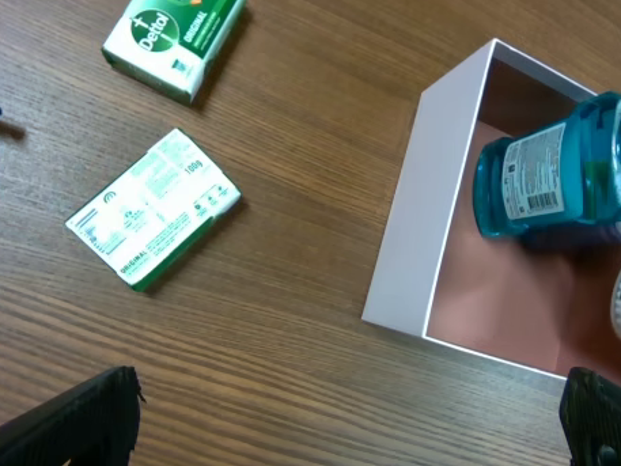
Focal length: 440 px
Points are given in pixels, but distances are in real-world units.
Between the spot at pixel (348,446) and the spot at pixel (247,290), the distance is 13.3 centimetres.
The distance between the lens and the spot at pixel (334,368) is 31.4 centimetres.
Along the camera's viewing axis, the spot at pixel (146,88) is 29.9 centimetres out.
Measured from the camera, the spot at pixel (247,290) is 30.4 centimetres away.
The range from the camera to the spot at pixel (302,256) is 31.5 centimetres.
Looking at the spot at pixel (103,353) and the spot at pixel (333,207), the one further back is the spot at pixel (333,207).
